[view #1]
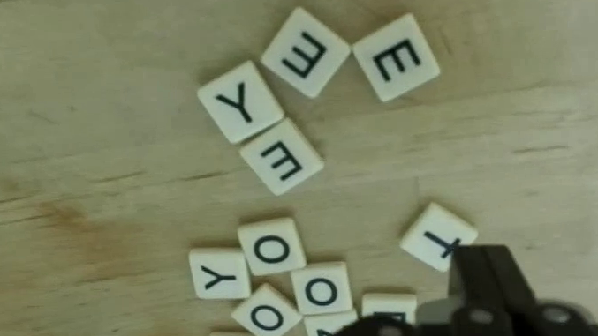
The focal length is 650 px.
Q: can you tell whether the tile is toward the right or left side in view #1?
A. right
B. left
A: A
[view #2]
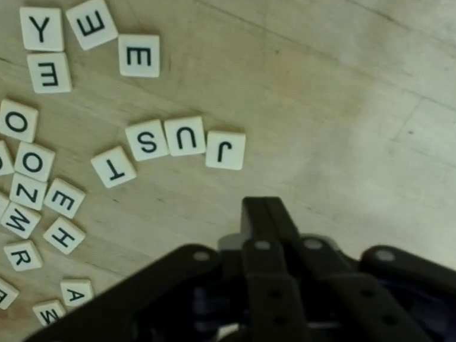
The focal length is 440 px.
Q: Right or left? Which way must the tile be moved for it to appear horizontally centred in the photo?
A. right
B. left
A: A
